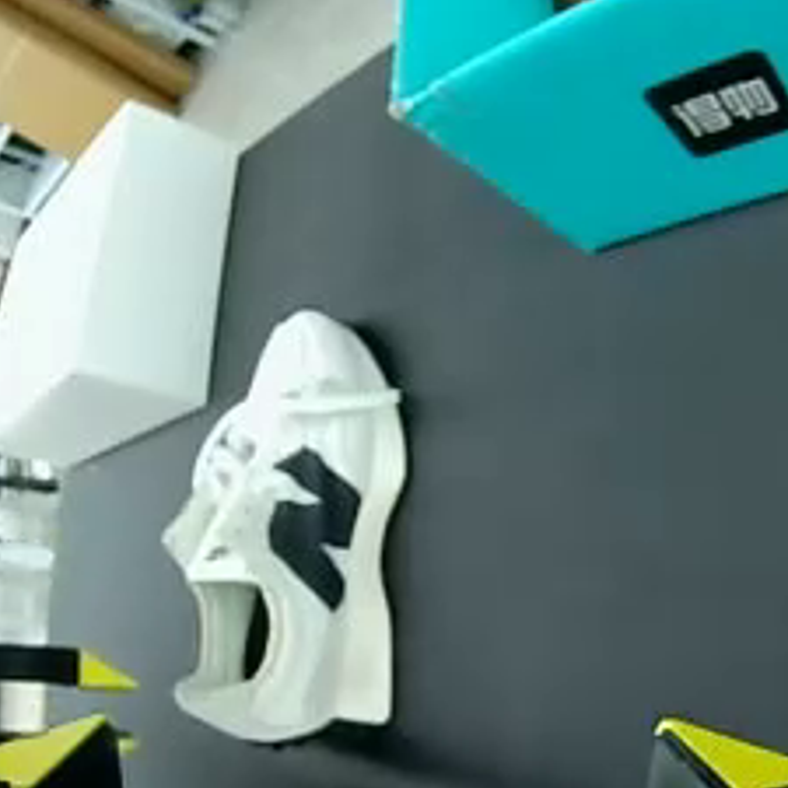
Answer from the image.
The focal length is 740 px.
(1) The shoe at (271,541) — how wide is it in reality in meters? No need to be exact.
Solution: ~0.13 m
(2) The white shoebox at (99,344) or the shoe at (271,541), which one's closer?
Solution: the shoe
